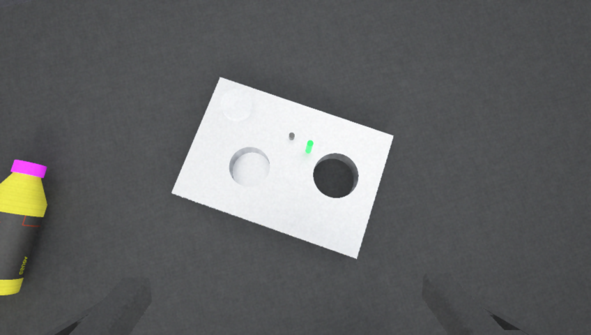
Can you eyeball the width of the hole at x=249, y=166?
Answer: 4.6 cm
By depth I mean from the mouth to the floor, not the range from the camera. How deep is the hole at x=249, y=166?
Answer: 2.8 cm
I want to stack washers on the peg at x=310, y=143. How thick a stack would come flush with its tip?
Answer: 3.2 cm
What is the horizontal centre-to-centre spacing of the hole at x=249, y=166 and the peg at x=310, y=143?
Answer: 6.9 cm
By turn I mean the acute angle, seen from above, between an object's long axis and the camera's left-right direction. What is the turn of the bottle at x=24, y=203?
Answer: 80 deg
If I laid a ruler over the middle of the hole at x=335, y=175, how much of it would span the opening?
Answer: 5.2 cm
